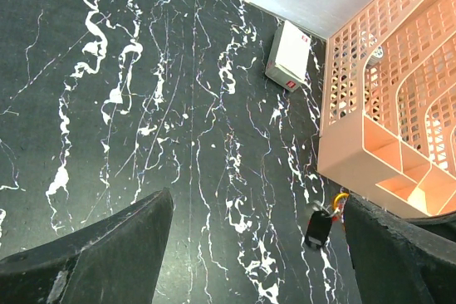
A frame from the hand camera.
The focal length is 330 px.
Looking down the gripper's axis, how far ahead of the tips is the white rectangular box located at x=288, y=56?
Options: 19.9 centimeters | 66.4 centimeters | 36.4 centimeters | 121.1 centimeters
36.4 centimeters
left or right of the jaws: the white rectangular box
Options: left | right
right
